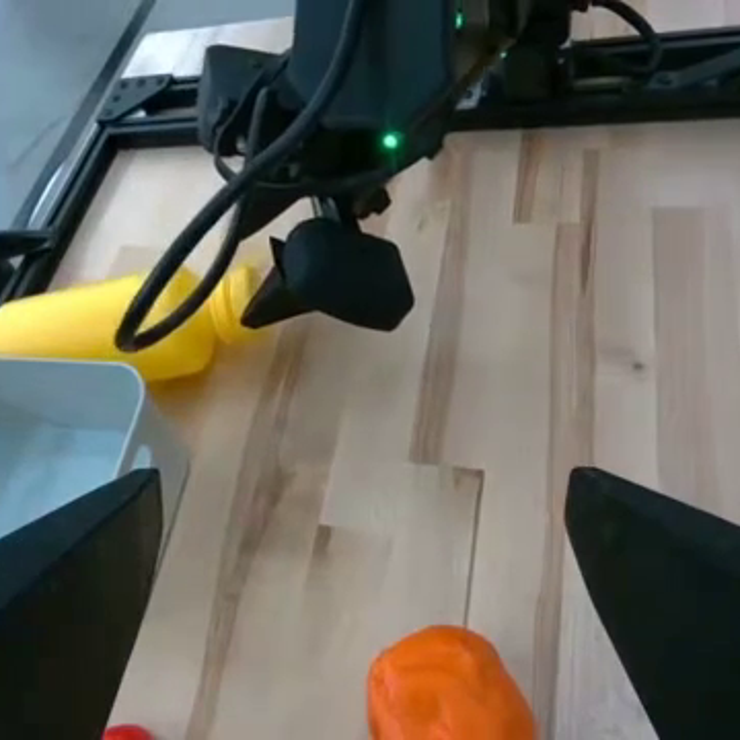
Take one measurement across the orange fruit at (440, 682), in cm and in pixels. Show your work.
Real span: about 6.0 cm
Endpoints: (368, 682), (516, 682)
Span in the image = 516 - 368 = 148 px
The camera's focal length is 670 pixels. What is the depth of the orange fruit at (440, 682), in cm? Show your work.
Distance from the camera = focal length * real span / span in the image = 670 * 6.0 / 148 = 27.2 cm
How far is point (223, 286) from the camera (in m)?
0.411
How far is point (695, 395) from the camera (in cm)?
36.0
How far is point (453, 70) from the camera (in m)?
0.226
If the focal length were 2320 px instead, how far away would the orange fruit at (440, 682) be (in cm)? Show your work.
Distance from the camera = focal length * real span / span in the image = 2320 * 6.0 / 148 = 94.1 cm
